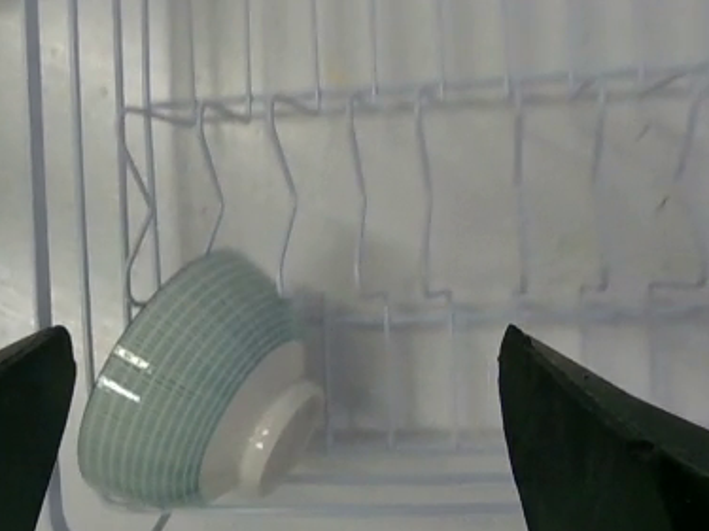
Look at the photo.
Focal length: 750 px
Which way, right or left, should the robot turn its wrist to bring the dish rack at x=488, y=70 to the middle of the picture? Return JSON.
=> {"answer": "right"}
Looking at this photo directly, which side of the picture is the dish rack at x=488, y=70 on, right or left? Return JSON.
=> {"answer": "right"}
